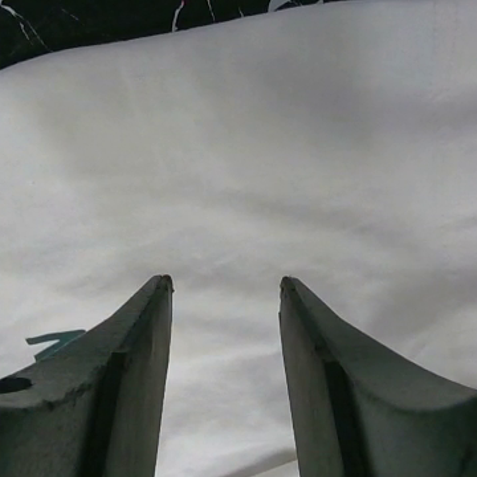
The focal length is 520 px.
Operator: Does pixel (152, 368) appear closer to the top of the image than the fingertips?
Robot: No
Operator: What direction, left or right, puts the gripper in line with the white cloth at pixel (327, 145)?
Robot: Right
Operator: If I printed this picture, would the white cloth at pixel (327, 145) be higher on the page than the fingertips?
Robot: Yes
